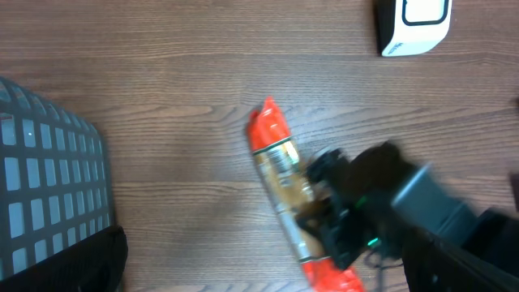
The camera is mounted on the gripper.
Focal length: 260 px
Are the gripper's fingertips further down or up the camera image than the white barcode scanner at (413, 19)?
down

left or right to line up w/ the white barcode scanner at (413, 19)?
right

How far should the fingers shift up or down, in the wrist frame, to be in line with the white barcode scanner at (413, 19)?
up 7.1 centimeters

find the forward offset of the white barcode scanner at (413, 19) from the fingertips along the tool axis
around 36.9 centimeters

